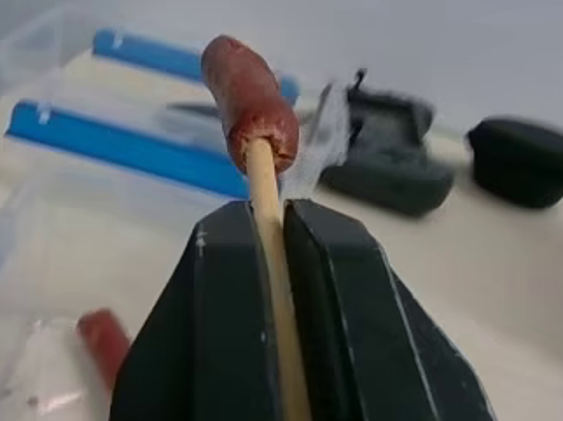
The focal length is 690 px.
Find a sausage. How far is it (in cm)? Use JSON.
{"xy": [254, 110], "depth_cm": 12.4}
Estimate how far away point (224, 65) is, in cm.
15.8
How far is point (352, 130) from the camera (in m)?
0.53
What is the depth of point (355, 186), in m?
0.48
